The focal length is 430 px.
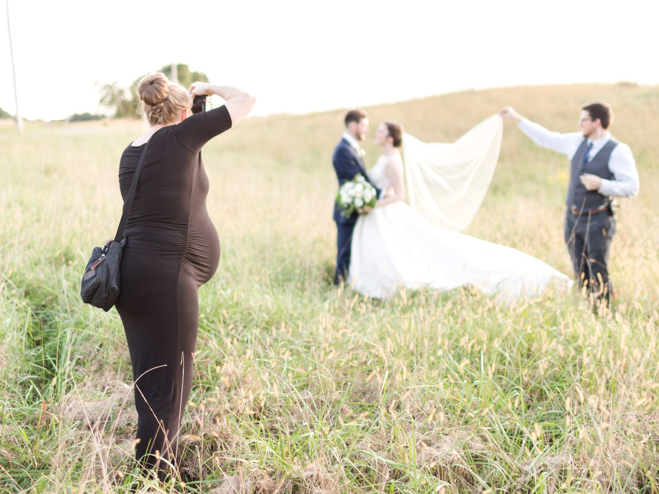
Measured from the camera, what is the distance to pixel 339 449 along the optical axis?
2.44 meters

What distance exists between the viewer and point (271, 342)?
360 centimetres

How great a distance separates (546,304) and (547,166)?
12.2 m

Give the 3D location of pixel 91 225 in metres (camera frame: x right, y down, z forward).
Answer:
(-3.11, -0.29, 5.75)

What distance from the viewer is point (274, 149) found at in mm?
21112

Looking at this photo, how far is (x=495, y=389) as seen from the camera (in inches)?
119

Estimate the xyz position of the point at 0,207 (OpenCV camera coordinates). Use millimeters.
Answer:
(-4438, -538, 5986)

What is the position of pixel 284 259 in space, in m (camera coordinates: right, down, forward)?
(-0.63, 0.18, 6.07)

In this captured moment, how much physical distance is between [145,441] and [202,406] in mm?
357

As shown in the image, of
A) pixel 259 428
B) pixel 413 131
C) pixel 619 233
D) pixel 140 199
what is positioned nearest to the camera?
pixel 140 199

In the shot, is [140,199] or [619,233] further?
[619,233]

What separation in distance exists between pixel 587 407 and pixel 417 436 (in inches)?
42.1

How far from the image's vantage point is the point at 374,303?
5218mm

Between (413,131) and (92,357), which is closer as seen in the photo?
(92,357)

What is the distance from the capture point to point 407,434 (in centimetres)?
259

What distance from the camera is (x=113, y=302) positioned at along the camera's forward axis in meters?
2.18

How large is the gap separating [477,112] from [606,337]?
21433mm

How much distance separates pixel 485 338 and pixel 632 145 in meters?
16.4

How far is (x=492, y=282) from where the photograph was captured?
4.80m

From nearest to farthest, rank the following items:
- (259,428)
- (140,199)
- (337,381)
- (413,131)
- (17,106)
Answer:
(140,199) → (259,428) → (337,381) → (17,106) → (413,131)

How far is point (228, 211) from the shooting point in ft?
27.3

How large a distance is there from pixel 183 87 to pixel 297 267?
3.66m

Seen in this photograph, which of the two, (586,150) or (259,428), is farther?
(586,150)
